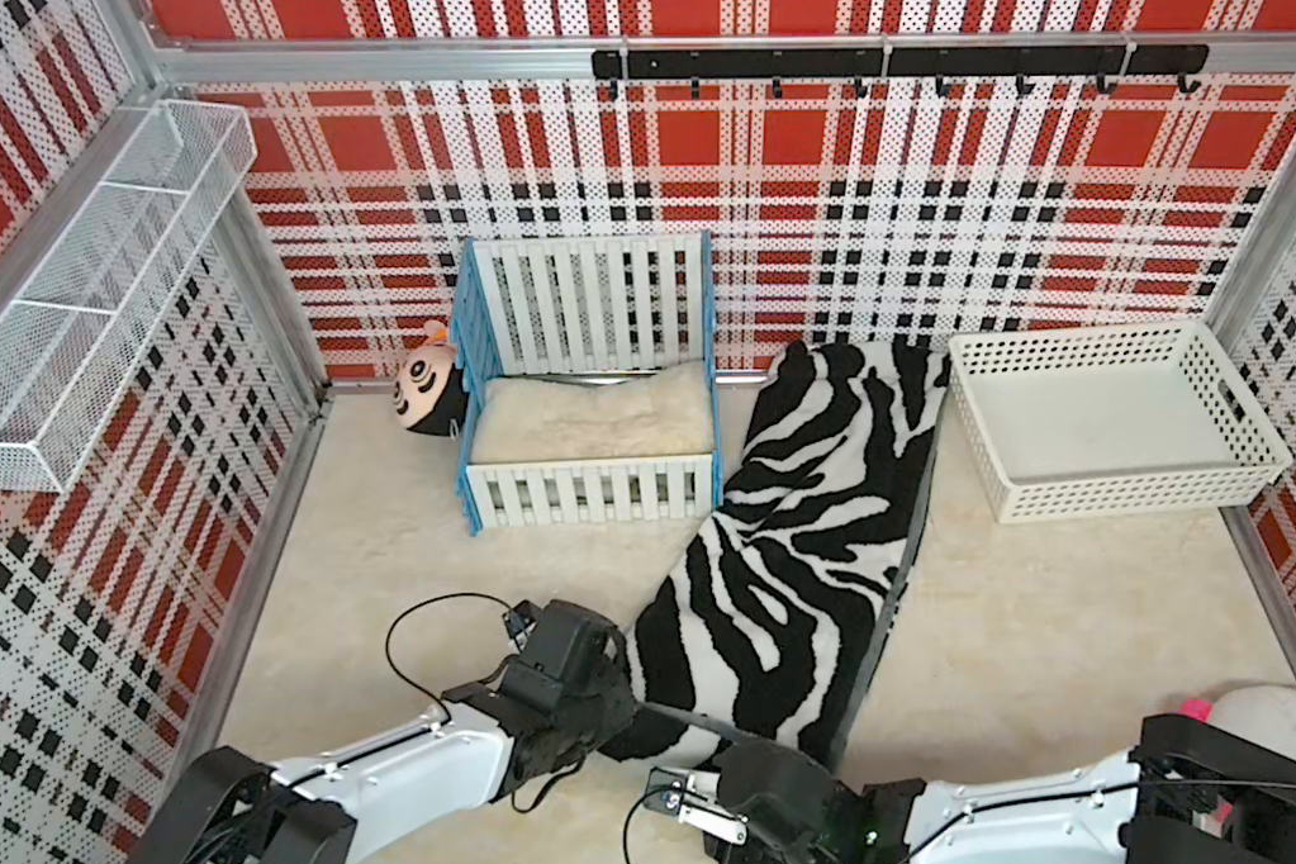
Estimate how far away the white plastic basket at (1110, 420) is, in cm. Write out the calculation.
True size ≈ 36.5 cm
Edges: (960, 430), (1260, 410)
Size in the image = √((1260 − 960)² + (430 − 410)²) = 301 px
Focal length ≈ 930 px
Depth = focal length × true size / size in the image = 930 × 36.5 / 301 = 112.8 cm
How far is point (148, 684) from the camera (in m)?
0.93
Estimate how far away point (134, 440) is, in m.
0.91
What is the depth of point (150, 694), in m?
0.94
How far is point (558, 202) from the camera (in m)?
1.09
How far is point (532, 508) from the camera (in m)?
1.07
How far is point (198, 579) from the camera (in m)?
1.02
